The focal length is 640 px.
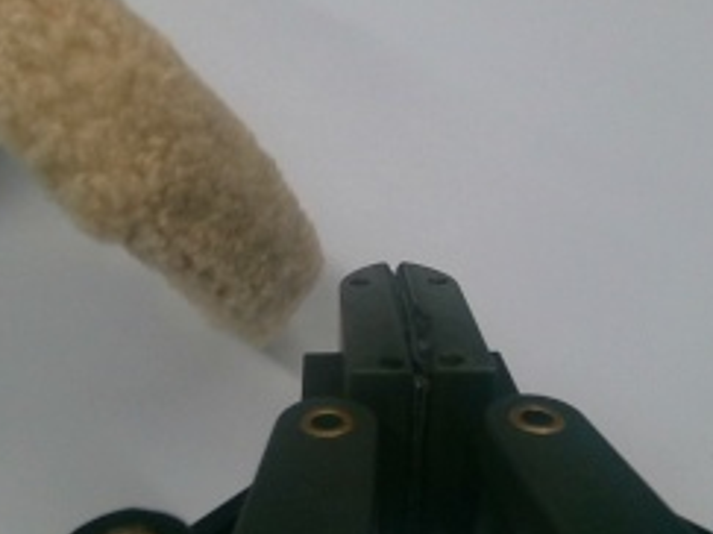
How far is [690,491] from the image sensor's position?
0.190 meters

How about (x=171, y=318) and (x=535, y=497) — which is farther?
(x=171, y=318)

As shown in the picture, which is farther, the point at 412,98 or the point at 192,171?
the point at 412,98

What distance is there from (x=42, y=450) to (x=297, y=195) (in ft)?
0.385

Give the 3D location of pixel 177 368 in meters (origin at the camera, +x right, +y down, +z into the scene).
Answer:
(-0.055, 0.031, 0.194)

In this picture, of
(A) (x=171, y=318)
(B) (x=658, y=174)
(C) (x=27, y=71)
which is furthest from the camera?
(B) (x=658, y=174)

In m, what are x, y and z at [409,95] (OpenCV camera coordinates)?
(0.022, -0.071, 0.266)

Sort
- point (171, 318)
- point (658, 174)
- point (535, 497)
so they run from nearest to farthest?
point (535, 497) < point (171, 318) < point (658, 174)

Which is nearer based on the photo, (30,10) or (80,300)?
(30,10)

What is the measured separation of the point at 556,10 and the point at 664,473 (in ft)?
0.712

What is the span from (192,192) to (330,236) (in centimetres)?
11.7

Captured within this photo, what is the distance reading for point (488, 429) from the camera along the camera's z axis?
2.83 inches

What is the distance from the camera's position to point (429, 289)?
10.5 cm

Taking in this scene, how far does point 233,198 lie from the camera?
11.6cm

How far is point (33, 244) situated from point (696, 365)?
8.84 inches

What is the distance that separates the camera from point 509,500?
0.066 m

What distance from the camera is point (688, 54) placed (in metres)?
0.299

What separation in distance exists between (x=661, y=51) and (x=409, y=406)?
28.1cm

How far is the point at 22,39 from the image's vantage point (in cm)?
9.6

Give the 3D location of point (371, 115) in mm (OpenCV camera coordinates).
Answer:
(6, -61, 257)

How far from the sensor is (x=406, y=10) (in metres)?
0.294

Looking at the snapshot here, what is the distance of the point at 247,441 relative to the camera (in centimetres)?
18.4
